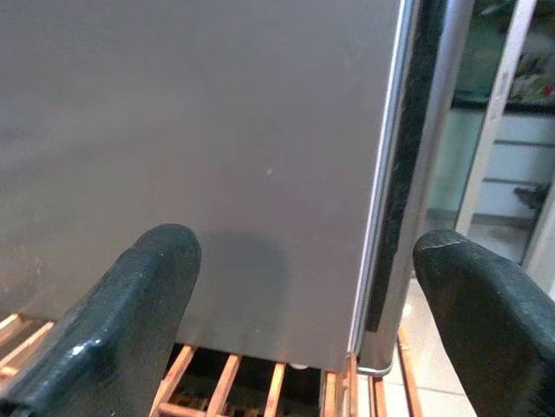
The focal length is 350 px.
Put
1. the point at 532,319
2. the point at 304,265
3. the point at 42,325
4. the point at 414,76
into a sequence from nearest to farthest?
1. the point at 532,319
2. the point at 414,76
3. the point at 304,265
4. the point at 42,325

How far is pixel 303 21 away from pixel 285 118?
0.057m

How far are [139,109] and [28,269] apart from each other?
0.692ft

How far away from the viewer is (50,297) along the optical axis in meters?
0.348

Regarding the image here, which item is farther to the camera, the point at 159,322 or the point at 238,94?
the point at 238,94

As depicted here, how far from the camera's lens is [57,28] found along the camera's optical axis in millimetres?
236

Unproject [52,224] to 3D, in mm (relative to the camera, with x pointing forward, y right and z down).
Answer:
(307, -195, 12)

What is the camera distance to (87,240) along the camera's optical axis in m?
0.306

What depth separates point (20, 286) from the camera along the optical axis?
0.351 metres

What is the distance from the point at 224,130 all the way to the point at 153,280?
0.184 meters

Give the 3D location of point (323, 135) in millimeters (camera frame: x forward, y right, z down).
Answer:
(230, 29, -48)

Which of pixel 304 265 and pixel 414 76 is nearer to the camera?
pixel 414 76

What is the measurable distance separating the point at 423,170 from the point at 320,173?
67 millimetres

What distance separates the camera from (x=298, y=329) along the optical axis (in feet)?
0.992

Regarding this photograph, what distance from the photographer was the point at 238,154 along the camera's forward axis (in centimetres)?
24.6

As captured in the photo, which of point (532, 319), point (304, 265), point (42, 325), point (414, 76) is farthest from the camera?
point (42, 325)

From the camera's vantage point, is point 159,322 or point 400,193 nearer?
point 159,322

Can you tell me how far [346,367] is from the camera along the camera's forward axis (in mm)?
311

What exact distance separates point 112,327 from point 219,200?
20.8 cm

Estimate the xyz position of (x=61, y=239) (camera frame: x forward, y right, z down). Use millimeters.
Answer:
(312, -191, 25)

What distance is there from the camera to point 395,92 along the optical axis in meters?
0.213

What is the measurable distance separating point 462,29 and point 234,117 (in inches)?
5.67

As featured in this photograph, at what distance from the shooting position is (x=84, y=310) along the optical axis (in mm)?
60
